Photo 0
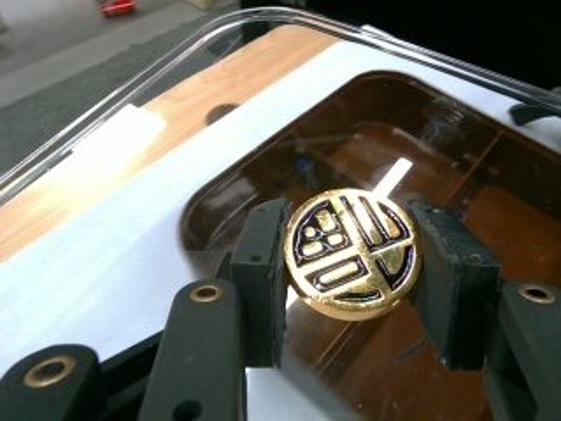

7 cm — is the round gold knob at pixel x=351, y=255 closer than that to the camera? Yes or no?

no

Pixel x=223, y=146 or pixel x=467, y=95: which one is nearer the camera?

pixel x=223, y=146

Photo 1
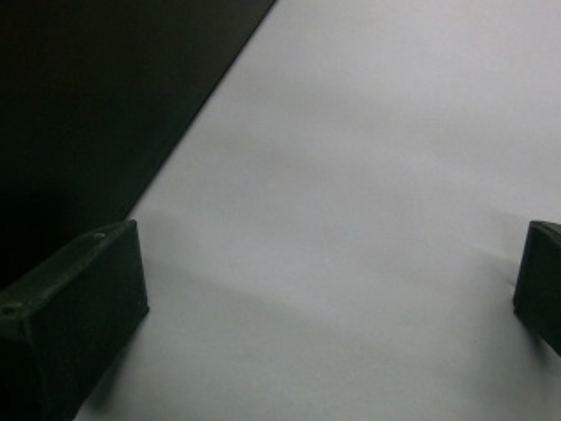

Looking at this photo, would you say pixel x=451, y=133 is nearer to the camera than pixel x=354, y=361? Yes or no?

no

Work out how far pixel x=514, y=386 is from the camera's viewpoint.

approximately 10.6 cm

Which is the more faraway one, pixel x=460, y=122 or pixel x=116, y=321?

pixel x=460, y=122

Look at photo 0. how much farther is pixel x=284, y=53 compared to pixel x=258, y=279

approximately 38.9 cm

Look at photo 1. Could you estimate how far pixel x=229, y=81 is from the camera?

approximately 16.4 cm

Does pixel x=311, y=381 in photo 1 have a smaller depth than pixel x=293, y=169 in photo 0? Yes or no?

yes

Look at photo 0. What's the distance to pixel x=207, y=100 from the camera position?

approximately 41.3 cm

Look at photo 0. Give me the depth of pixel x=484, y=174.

approximately 33.4 cm

